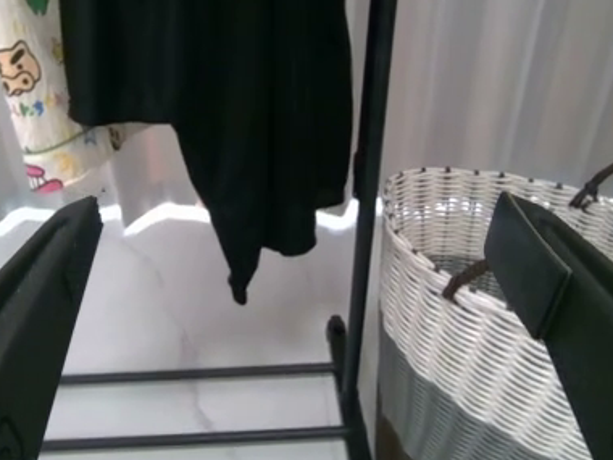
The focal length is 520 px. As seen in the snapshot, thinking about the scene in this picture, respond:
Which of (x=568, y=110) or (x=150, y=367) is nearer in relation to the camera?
(x=150, y=367)

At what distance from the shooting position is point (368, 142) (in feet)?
2.212

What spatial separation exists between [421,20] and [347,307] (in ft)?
2.290

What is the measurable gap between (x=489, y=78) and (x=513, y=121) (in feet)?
0.517

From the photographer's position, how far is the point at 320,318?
3.780 feet

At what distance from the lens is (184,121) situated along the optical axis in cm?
53.2

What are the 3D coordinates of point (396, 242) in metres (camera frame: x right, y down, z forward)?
(0.100, 0.014, 0.615)

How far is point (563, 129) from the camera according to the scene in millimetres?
1500

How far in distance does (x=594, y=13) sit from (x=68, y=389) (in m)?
1.454

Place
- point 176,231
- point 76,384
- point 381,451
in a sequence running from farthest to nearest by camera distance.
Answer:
point 176,231 → point 76,384 → point 381,451

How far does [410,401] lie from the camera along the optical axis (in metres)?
0.658

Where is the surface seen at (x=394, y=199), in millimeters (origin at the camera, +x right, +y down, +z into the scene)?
(122, -45, 760)

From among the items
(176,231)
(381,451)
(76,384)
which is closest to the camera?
(381,451)

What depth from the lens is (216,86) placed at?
54.2 centimetres

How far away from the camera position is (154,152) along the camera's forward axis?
1.364 m

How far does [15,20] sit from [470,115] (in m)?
1.252

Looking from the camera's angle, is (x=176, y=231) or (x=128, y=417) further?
(x=176, y=231)

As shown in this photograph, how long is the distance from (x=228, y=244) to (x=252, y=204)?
0.218 ft

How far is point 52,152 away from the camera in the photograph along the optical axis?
45.2 cm

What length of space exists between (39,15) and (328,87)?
365 mm

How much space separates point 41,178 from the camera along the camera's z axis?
461 millimetres

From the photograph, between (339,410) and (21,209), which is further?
(21,209)

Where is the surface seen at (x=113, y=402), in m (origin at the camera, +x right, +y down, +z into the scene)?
(-0.356, 0.317, 0.930)
